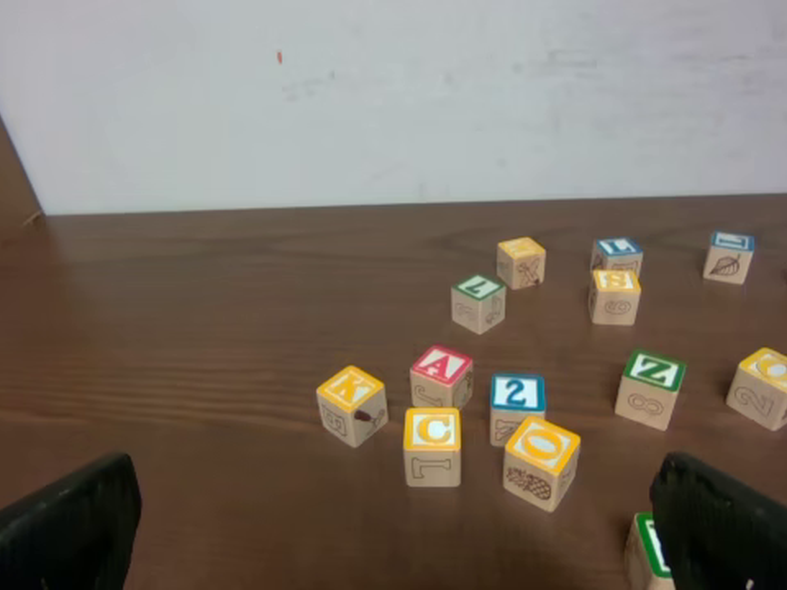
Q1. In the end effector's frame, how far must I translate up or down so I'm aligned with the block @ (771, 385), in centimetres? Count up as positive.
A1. -10.1

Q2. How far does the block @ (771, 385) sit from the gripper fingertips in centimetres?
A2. 28.8

